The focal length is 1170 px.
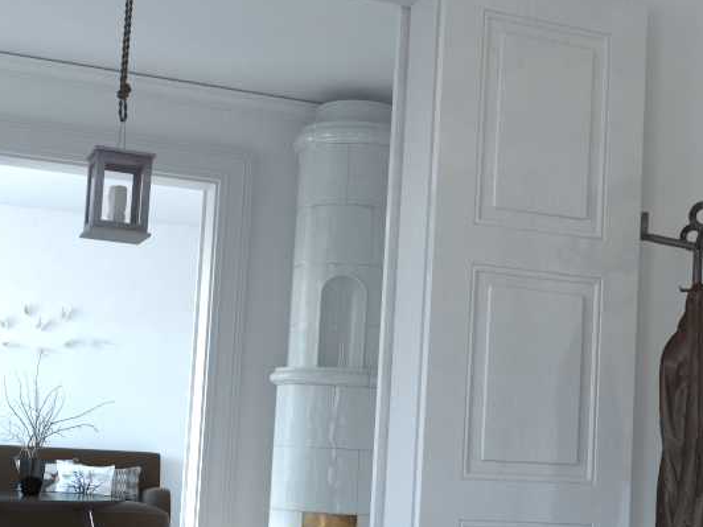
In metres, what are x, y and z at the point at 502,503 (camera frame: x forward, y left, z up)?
(3.23, -0.42, -0.67)

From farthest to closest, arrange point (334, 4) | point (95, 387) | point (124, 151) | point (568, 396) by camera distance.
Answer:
1. point (95, 387)
2. point (334, 4)
3. point (124, 151)
4. point (568, 396)

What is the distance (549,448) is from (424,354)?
458 mm

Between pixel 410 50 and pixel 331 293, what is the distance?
98.0 inches

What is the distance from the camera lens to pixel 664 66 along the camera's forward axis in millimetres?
3695

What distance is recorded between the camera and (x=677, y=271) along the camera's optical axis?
142 inches

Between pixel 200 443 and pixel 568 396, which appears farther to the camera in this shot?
pixel 200 443

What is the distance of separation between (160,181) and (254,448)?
1.51 meters

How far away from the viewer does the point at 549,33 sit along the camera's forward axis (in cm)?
348

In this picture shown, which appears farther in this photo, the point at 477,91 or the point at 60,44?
the point at 60,44

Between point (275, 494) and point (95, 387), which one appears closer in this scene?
point (275, 494)

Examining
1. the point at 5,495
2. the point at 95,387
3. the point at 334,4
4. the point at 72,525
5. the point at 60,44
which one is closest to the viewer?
the point at 334,4

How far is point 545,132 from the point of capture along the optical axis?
11.2 ft

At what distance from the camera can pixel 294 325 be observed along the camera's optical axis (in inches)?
238

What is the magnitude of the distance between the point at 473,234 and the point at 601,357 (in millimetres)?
532

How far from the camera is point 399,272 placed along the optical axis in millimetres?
3524

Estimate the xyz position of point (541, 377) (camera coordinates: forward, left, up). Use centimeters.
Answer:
(332, -54, -32)

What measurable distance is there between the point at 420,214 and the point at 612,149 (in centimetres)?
61

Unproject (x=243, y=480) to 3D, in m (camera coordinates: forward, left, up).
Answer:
(6.15, 0.57, -1.15)

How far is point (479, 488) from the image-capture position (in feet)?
10.6

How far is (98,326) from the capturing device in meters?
9.94

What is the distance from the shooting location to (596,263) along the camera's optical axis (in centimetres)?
343

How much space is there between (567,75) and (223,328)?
3125 mm
